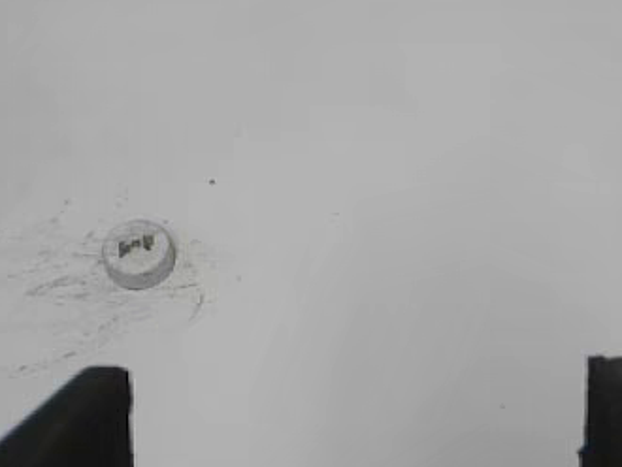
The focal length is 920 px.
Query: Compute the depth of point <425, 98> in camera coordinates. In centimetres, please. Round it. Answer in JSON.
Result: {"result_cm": 47}
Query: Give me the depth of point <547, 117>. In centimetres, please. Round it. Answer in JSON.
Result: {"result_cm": 46}
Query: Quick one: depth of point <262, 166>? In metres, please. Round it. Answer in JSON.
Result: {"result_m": 0.44}
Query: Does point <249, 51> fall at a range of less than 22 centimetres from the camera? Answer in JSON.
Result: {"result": false}
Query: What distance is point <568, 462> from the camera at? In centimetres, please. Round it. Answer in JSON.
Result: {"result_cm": 35}
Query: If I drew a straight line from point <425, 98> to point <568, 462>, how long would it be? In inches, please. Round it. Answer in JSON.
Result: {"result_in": 8}
